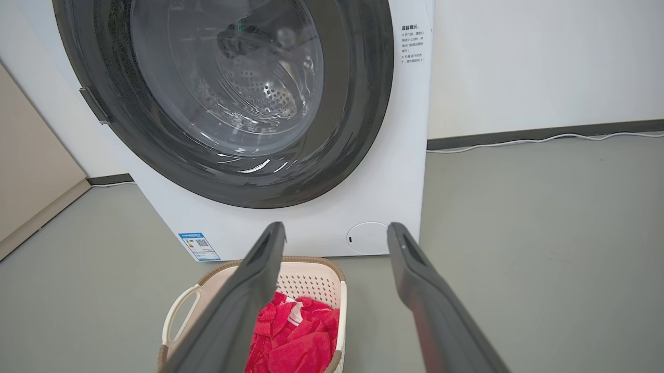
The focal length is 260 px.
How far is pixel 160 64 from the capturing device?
415 mm

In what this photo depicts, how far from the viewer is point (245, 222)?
541 millimetres

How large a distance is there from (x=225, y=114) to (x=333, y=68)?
0.217 meters

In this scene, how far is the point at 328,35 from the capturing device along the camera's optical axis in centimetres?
32.1

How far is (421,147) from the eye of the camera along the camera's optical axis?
1.332 feet

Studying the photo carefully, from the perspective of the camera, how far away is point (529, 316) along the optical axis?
0.382 meters

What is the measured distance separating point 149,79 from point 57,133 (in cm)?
110.1

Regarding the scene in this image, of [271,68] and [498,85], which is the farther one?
[498,85]

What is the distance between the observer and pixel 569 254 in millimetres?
457

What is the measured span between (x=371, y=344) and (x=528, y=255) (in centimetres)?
34.8

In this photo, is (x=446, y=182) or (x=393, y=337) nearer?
(x=393, y=337)

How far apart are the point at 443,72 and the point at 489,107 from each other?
191 mm

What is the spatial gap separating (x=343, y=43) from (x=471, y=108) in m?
0.650

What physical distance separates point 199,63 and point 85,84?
180 mm

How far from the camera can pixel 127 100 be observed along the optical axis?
41.9 cm

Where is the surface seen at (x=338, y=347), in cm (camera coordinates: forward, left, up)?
(30.7, -0.8, -20.4)

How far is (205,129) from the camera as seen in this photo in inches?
17.98

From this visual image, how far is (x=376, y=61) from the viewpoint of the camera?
0.333 metres

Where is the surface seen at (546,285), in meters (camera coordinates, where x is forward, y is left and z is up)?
(0.419, -0.372, -0.171)

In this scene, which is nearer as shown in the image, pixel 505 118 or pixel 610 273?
pixel 610 273

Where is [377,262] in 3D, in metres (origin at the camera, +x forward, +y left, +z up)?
(0.568, -0.102, -0.172)
